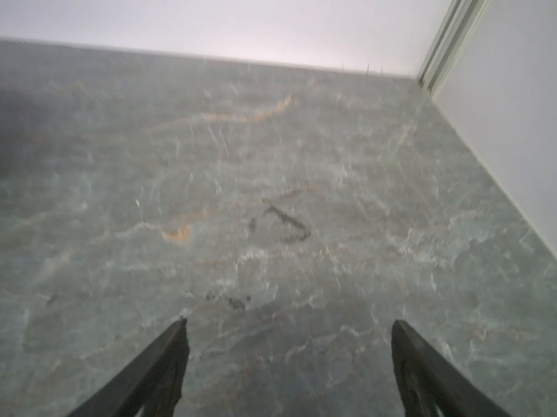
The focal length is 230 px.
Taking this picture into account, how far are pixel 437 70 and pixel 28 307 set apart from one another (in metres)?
0.56

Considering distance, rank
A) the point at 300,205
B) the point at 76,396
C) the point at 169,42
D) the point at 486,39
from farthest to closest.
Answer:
the point at 169,42 → the point at 486,39 → the point at 300,205 → the point at 76,396

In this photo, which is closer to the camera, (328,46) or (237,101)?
(237,101)

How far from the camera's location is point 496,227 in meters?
0.20

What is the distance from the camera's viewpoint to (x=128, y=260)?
164 millimetres

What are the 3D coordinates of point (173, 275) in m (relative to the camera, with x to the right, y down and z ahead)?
(-0.069, 0.041, 0.160)

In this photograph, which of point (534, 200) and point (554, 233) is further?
point (534, 200)

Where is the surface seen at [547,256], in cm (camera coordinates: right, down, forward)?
(22.2, 3.8, 18.3)

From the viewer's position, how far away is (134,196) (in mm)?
195

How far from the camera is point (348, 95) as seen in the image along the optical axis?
320 millimetres

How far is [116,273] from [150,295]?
29mm

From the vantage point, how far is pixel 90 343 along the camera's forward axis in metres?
0.14

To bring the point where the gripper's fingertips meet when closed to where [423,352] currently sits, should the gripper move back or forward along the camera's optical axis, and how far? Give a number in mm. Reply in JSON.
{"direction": "back", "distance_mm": 22}

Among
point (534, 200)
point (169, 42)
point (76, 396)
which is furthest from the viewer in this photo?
point (169, 42)

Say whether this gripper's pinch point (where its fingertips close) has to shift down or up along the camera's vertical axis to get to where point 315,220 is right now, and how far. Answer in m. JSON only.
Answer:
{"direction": "up", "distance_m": 0.038}

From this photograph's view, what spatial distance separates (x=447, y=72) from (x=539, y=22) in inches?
5.11

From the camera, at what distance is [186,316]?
0.15 meters

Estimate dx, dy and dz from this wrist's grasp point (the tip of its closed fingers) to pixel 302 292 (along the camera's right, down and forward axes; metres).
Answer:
(0.013, 0.005, 0.062)

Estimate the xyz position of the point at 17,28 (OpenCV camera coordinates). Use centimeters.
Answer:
(-38.8, -25.2, 35.9)

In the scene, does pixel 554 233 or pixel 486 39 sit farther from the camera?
pixel 486 39

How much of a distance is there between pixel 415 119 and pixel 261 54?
266 mm

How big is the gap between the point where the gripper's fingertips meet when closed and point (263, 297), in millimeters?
60

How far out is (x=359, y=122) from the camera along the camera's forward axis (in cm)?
28.3

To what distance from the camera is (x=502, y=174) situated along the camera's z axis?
0.27 meters

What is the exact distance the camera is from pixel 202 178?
0.696 ft

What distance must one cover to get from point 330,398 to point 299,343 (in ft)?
0.10

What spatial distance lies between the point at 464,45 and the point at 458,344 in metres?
0.41
